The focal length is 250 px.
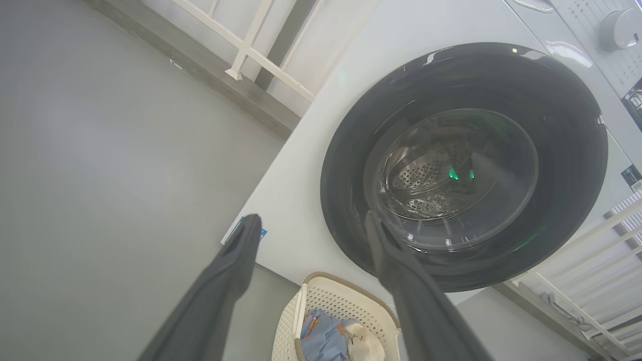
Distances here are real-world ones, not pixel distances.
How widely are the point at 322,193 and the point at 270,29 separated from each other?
691mm

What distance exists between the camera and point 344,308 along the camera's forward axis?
1.973 feet

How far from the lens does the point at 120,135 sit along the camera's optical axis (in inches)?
25.78

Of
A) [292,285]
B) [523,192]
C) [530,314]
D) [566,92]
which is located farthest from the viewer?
[530,314]

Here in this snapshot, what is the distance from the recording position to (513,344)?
1.163 meters

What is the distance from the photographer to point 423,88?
0.351 metres

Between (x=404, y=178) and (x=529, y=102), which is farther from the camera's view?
(x=404, y=178)

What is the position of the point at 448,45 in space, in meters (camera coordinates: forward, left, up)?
(0.338, -0.180, 0.181)

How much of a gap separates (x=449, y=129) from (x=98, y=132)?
82.2 cm

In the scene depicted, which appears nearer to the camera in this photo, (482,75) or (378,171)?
(482,75)

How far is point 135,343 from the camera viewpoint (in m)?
0.373

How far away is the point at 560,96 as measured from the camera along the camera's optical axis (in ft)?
1.084

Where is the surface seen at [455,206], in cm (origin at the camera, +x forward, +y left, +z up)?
(50.2, -27.8, -6.7)

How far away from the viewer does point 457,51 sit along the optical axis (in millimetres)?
322

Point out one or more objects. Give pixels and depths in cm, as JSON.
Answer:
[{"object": "door", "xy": [351, 165], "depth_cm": 42.0}]

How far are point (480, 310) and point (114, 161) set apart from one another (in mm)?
1607

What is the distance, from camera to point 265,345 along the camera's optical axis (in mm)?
491

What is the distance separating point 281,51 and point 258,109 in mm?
224
